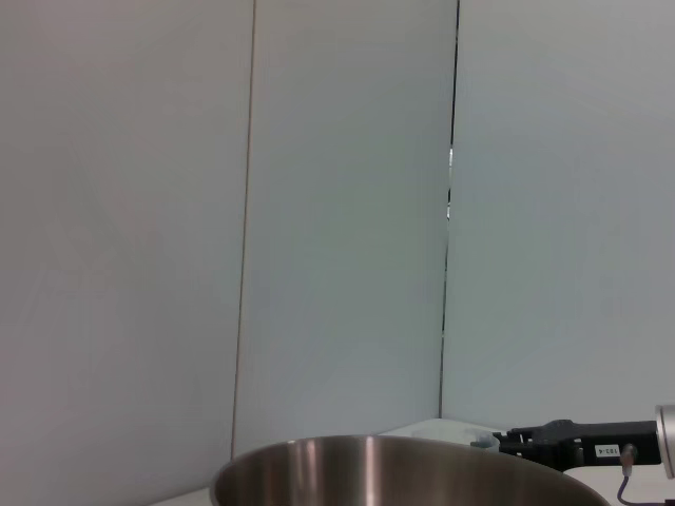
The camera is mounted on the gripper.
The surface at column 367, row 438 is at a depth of 48.4 cm.
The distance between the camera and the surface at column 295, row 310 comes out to 74.3 cm.
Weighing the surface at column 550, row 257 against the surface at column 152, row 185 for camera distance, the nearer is the surface at column 152, row 185.
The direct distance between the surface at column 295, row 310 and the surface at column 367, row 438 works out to 27.7 cm.
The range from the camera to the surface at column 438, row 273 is 100.5 cm.
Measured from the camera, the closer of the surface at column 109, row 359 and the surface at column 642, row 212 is the surface at column 109, row 359.
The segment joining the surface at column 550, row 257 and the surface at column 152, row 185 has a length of 59.5 cm.
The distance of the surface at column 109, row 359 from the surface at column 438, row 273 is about 57.9 cm.
